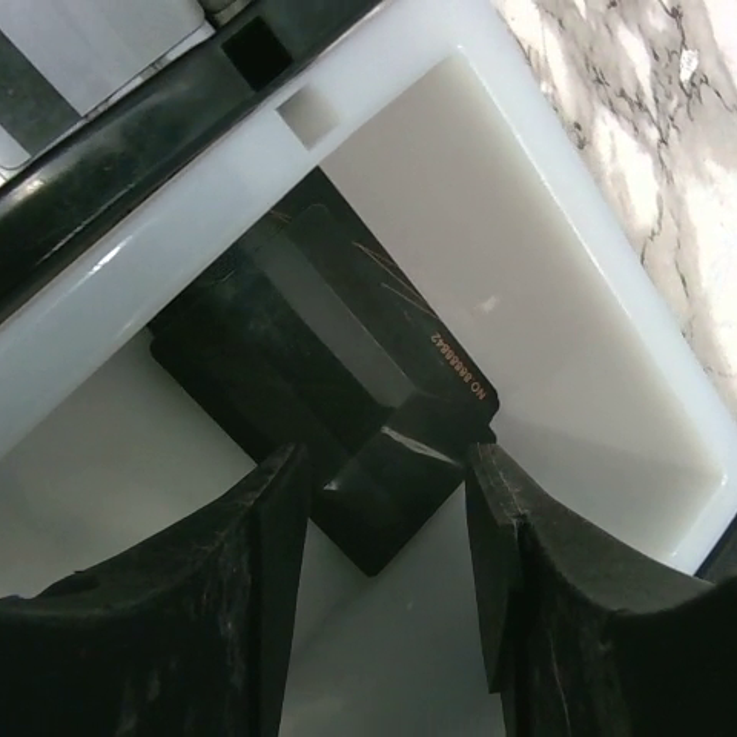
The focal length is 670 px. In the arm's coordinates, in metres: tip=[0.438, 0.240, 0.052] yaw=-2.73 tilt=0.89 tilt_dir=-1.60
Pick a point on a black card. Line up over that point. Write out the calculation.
Black card: at (332, 330)
Going straight down, the gripper lands at: (342, 434)
Gap right in the picture ≈ -0.003 m
Gap up in the picture ≈ 0.026 m
Picture right, in the arm's axes = (cos(yaw), sin(yaw)) = (cos(-2.73), sin(-2.73)) = (-0.916, -0.400)
Picture up, in the arm's axes = (-sin(yaw), cos(yaw)) = (0.400, -0.916)
Move = gap right · picture right + gap up · picture up = -0.003 · (-0.916, -0.400) + 0.026 · (0.400, -0.916) = (0.013, -0.023) m
Goal = tip + move = (0.438, 0.240) + (0.013, -0.023) = (0.451, 0.217) m
Length of the move = √(0.013² + (-0.023)²) = 0.026 m
Lined up before the move (within 0.02 m)? 0.026 ≥ 0.02, so no
